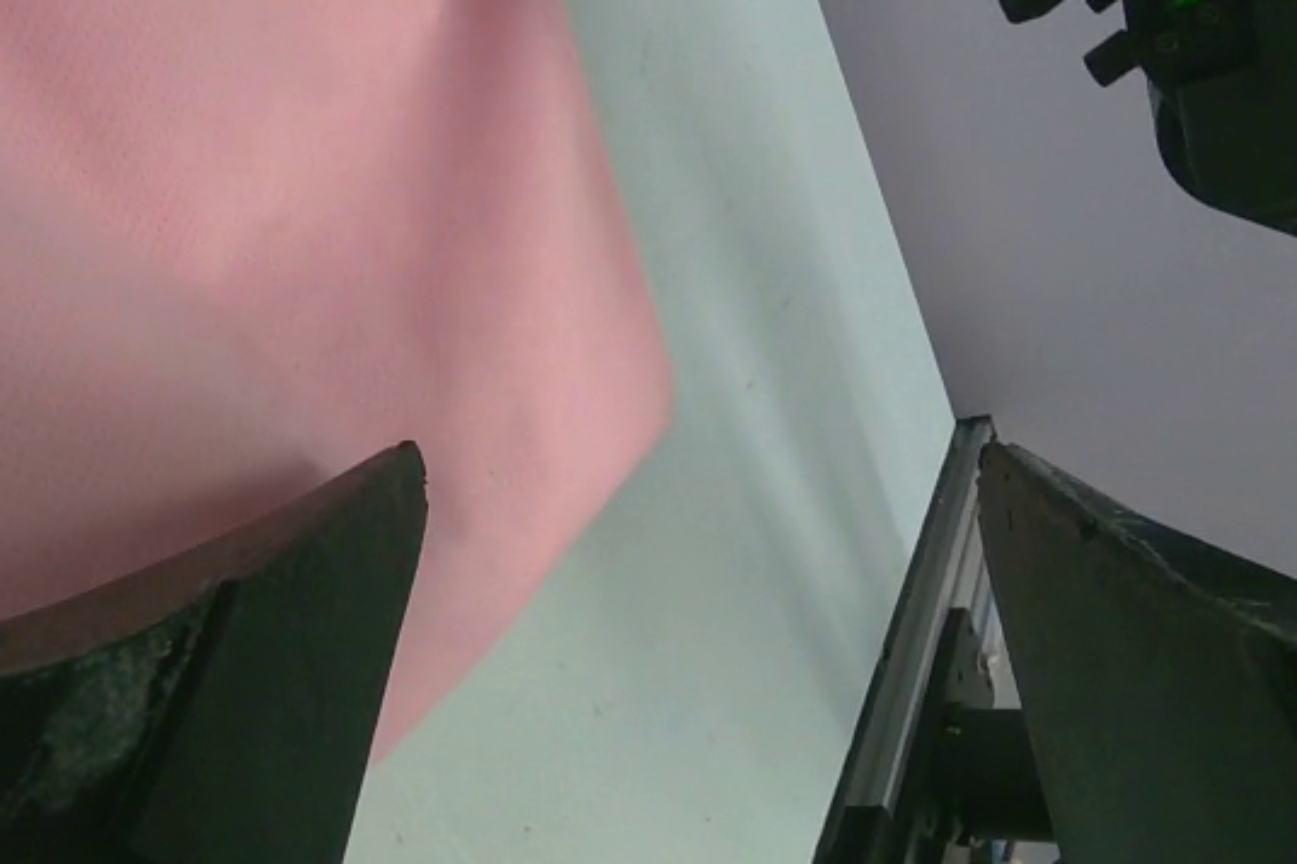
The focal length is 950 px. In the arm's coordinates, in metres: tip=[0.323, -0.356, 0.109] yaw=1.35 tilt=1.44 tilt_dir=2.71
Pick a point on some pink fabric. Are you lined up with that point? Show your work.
Pink fabric: at (272, 206)
Going straight down, the gripper lands at: (294, 529)
Offset right in the image ≈ -0.036 m
Offset up in the image ≈ 0.050 m
Image right, in the arm's axes = (cos(yaw), sin(yaw)) = (cos(1.35), sin(1.35)) = (0.219, 0.976)
Image up, in the arm's axes = (-sin(yaw), cos(yaw)) = (-0.976, 0.219)
Move = offset right × image right + offset up × image up = -0.036 × (0.219, 0.976) + 0.050 × (-0.976, 0.219) = (-0.057, -0.024) m
Goal = tip + move = (0.323, -0.356) + (-0.057, -0.024) = (0.266, -0.380) m
Length of the move = √((-0.057)² + (-0.024)²) = 0.062 m
Lined up (within 0.02 m)? 0.062 ≥ 0.02, so no
